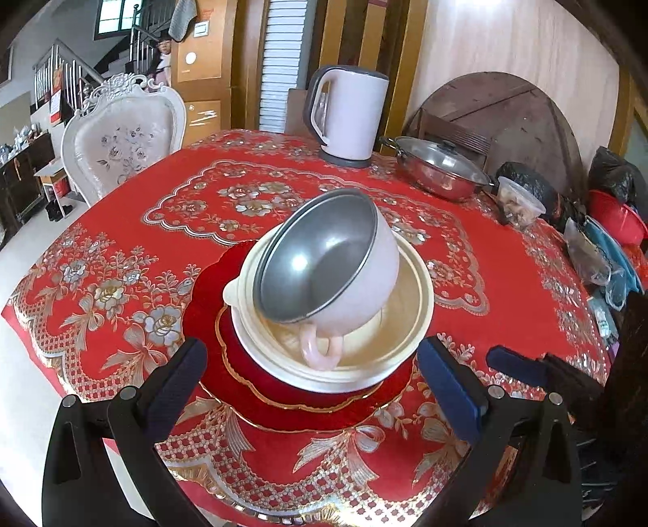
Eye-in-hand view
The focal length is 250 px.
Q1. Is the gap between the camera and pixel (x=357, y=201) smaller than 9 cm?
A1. no

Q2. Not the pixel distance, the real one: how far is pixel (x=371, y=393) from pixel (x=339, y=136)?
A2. 53.1 cm

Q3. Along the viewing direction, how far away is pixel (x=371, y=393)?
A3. 16.7 cm

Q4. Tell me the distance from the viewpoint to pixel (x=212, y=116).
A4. 100.8 cm

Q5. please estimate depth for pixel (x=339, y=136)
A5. 52.2 cm

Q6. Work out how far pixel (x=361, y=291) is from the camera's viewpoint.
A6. 12.0 cm

